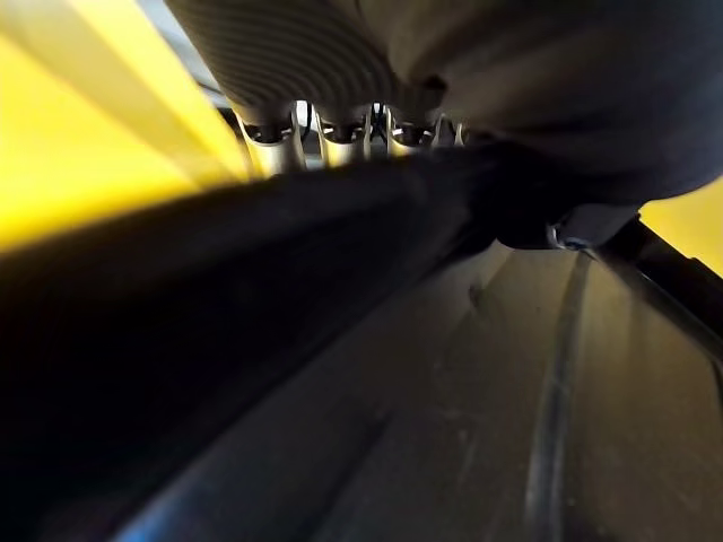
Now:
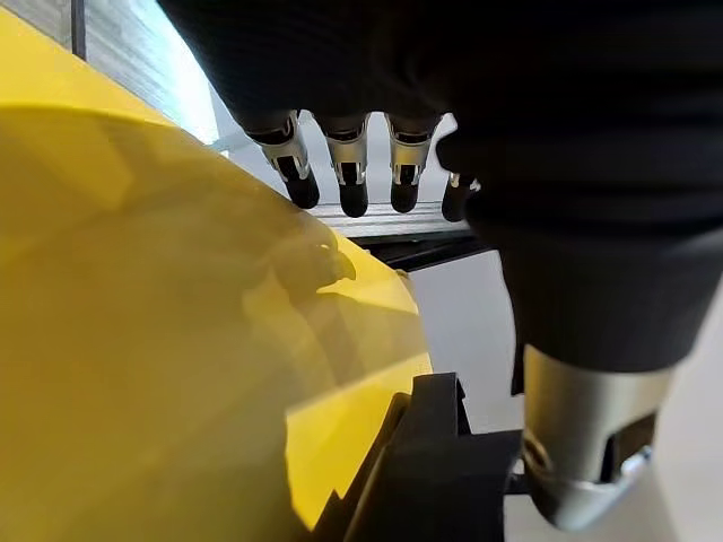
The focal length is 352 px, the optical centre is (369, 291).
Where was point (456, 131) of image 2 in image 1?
on the gripper
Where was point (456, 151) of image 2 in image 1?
on the gripper
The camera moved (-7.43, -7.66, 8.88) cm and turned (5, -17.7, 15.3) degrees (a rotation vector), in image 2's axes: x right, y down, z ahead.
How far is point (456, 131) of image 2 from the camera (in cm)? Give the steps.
Same point in image 1: it moves with the camera, so can't triangulate
Depth by eye ≈ 6.2 cm
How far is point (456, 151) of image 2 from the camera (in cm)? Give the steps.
Same point in image 1: it moves with the camera, so can't triangulate
Depth by eye ≈ 6.2 cm
